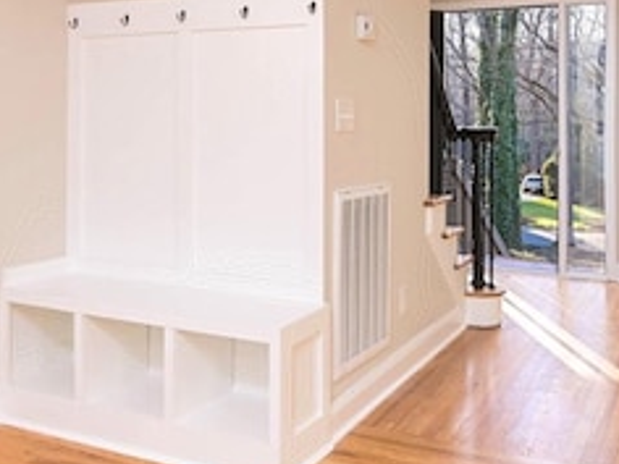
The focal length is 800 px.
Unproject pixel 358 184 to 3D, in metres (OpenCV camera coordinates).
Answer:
(0.19, -0.20, 3.18)

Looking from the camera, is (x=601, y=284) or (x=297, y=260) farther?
(x=601, y=284)

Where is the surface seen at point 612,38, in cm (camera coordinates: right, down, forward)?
(223, -145, 581)

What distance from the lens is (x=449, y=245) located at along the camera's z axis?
14.2 feet

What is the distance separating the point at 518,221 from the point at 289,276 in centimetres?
392

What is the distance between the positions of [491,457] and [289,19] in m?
1.70

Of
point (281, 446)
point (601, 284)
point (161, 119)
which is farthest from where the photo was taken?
point (601, 284)

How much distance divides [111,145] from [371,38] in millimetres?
1172

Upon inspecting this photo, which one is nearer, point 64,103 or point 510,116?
point 64,103

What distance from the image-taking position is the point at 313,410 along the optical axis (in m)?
2.90

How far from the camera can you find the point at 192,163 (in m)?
3.15

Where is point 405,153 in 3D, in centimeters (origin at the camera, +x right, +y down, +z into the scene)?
(44, -37, 366)

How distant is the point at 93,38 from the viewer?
10.8 feet

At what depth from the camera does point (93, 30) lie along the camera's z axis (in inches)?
129

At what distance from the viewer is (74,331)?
313cm

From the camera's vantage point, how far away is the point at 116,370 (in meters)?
3.10

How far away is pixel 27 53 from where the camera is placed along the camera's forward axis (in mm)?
3132

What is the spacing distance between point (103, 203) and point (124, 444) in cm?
99

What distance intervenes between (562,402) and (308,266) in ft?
4.30

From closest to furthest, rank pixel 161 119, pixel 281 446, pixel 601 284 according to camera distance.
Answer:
pixel 281 446
pixel 161 119
pixel 601 284

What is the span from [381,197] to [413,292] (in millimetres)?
653

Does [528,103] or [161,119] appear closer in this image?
[161,119]

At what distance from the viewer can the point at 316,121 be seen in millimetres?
2867
